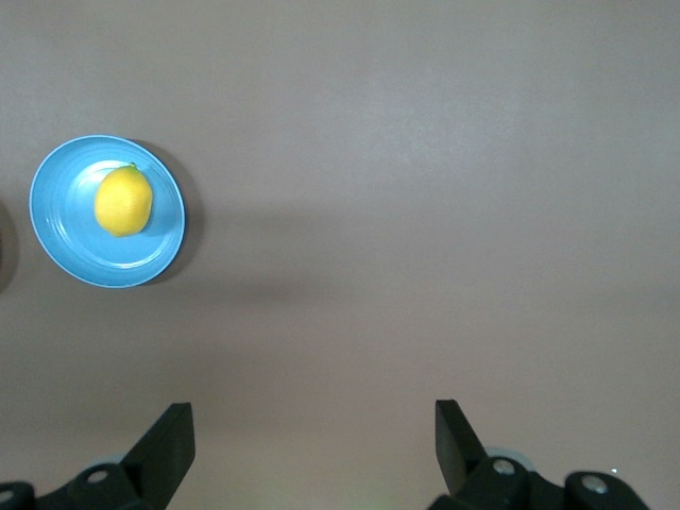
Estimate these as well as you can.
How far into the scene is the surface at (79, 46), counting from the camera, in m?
0.509 m.
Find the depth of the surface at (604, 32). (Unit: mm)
512 mm.
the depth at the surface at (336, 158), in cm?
53.9 cm.
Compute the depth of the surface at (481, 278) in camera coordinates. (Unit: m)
0.573 m.
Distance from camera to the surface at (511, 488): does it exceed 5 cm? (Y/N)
Y.
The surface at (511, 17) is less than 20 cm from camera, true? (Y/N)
N.
